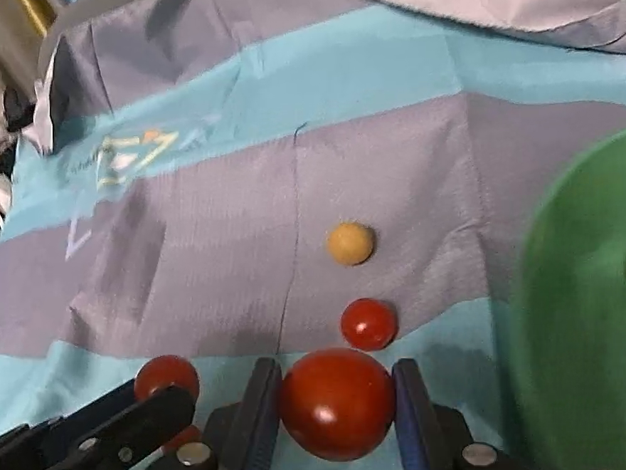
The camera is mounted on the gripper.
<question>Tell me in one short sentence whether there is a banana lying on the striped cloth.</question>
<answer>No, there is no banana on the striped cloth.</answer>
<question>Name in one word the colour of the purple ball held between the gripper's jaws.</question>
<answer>Red</answer>
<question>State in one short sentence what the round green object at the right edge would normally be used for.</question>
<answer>It looks like a bowl or plate, which is normally used for holding food.</answer>
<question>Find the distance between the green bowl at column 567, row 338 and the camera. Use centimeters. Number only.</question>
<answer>18.0</answer>
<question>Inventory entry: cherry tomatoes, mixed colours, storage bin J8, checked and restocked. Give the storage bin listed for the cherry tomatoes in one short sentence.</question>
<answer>The cherry tomatoes are listed in storage bin J8.</answer>
